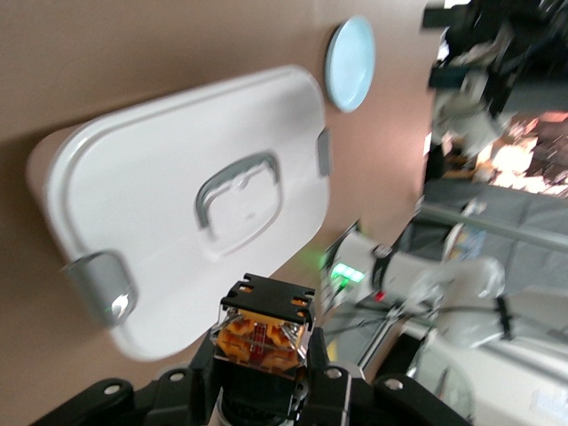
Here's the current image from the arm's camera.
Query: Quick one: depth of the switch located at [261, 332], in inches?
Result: 5 in
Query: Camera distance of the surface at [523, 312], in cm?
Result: 70 cm
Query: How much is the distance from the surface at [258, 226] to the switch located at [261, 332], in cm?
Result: 27 cm
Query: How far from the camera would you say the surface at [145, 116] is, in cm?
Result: 26 cm
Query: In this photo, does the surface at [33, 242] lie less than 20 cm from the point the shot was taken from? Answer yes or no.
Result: no
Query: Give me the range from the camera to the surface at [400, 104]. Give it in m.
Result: 1.04 m
